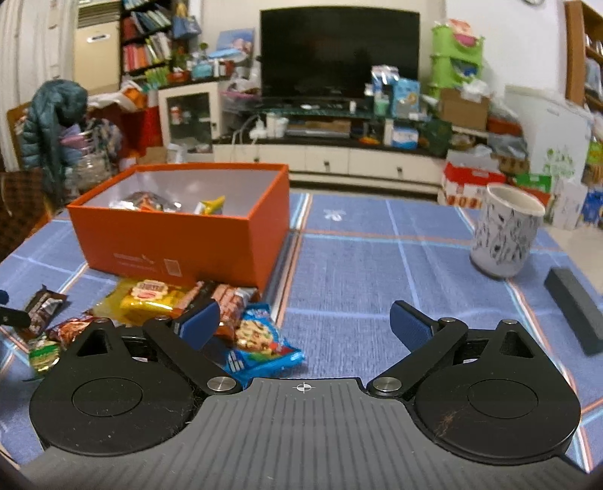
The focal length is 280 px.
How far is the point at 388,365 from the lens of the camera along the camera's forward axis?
0.737 ft

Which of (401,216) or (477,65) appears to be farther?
(477,65)

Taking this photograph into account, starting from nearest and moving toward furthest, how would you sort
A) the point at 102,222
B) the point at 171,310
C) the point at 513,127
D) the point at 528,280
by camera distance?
the point at 171,310 < the point at 102,222 < the point at 528,280 < the point at 513,127

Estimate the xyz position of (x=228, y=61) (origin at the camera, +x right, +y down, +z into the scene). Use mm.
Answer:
(-506, -1139, 1531)

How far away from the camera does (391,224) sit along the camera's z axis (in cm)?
44.9

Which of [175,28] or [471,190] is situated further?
[175,28]

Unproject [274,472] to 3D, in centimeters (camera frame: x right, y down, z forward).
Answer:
(-0.5, 3.8, 3.3)

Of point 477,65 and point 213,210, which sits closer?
point 213,210

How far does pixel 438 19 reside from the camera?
140.8cm

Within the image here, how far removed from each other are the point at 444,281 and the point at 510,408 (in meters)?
0.31

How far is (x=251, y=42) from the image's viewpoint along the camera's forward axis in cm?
172.0

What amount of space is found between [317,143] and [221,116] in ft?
2.10

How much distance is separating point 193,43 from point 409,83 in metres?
1.61

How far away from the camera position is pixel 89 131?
107.0 cm

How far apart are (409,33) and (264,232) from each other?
167.1 cm

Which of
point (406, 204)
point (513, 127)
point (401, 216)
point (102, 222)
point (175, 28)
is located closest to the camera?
point (102, 222)

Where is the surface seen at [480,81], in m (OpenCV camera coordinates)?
(1.042, -0.927, 1.264)

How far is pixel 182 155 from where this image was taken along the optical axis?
1.54m

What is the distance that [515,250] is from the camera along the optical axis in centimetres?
28.5

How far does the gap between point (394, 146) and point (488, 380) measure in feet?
4.97

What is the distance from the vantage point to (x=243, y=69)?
5.522ft

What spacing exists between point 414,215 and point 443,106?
125.9 centimetres

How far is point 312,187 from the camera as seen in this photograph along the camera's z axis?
1594 millimetres
